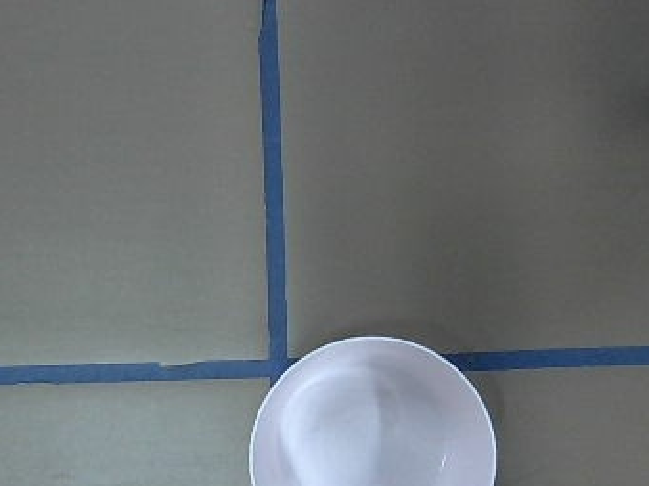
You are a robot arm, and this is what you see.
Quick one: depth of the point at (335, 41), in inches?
The distance from the camera to the point at (335, 41) is 18.9 inches.
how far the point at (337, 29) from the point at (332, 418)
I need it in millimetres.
The Euclidean distance from the point at (337, 29) to the point at (332, 418) measures 206 millimetres.
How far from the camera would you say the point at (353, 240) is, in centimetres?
In this image, the depth of the point at (353, 240) is roughly 47.4 centimetres.
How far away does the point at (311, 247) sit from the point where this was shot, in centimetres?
Relative to the camera, the point at (311, 247) sits at a depth of 47.4 centimetres.
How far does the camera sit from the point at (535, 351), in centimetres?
From the viewpoint of this photo, the point at (535, 351) is 47.3 centimetres away.
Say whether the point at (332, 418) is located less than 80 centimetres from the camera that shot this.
Yes.
